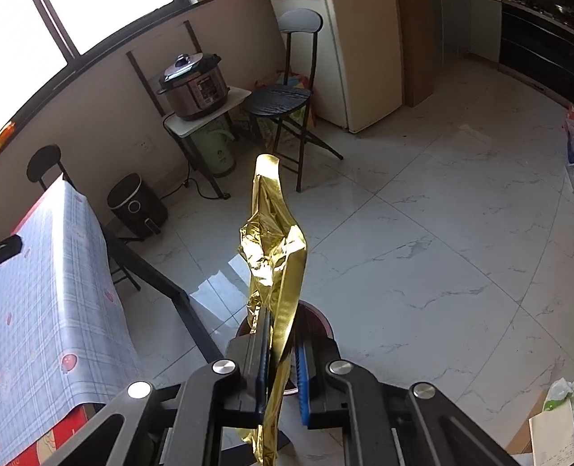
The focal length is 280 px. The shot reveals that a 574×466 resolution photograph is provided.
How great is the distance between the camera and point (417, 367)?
74.2 centimetres

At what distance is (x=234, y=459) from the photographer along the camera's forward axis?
15.24 inches

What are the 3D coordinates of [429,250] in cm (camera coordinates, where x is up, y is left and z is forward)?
(-6.3, -55.4, 96.7)

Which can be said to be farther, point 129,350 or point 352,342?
point 352,342

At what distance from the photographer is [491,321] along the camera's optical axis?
2.435 feet

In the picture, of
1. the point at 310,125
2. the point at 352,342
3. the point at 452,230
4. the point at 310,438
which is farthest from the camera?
the point at 310,125

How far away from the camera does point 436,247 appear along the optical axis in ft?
3.164

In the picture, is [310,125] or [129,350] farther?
[310,125]

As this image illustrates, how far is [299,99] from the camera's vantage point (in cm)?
99.1

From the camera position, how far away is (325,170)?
1331 millimetres

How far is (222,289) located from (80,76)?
1.237 m

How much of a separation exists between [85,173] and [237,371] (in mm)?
1570

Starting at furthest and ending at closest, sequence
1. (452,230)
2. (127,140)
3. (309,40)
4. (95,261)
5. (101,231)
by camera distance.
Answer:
(127,140) > (309,40) > (452,230) > (101,231) > (95,261)

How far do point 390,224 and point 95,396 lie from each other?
1093 millimetres

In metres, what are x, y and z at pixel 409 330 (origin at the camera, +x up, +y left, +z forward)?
(-0.322, -0.415, 0.821)

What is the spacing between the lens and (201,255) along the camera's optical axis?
1.212m

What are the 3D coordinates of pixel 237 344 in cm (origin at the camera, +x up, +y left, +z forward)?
(-3.9, 1.7, 9.1)

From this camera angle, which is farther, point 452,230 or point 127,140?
point 127,140

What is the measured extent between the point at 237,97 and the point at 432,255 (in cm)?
106.3

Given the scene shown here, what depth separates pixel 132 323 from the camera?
3.521 ft

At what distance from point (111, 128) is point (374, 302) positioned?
1.463 m

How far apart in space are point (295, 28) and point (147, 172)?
3.646ft

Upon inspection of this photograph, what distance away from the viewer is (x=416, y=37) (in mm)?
1160
